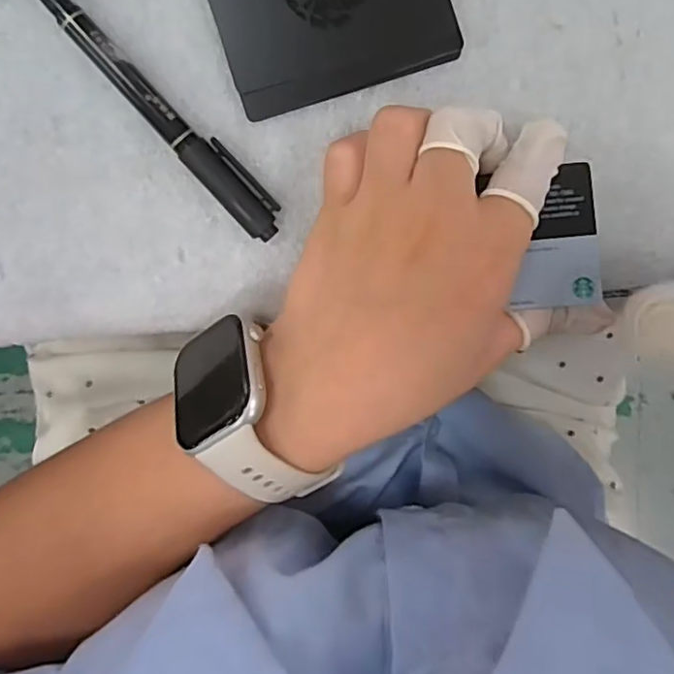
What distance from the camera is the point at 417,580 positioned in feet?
0.762

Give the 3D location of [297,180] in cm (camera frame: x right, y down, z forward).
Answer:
(-1.5, -6.2, 22.6)

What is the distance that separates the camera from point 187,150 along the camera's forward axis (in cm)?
21.2

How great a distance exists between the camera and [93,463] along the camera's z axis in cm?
24.9

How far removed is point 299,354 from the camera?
8.67 inches

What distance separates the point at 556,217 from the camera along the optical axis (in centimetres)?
22.3

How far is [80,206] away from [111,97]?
4.4 cm

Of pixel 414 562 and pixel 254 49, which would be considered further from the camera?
pixel 414 562

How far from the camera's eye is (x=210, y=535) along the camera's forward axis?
0.245 metres

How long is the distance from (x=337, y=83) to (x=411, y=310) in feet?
0.298

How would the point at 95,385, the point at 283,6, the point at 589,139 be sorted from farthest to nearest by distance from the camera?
1. the point at 95,385
2. the point at 589,139
3. the point at 283,6

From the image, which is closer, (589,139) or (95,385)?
(589,139)

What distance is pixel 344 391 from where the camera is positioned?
21.3 cm

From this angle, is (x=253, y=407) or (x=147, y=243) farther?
(x=147, y=243)

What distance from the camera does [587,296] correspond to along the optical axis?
0.231 meters

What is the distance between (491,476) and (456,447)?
2.3 centimetres

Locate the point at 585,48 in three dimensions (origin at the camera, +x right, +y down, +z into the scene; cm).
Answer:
(9.7, -11.2, 21.5)

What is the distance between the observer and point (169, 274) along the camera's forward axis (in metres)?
0.234

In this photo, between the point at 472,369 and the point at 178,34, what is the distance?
0.532ft

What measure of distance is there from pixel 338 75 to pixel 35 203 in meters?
0.125

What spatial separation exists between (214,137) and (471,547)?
0.177m

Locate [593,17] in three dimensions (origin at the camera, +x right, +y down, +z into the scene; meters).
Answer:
(0.100, -0.124, 0.212)

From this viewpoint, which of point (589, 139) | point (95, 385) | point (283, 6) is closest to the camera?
point (283, 6)
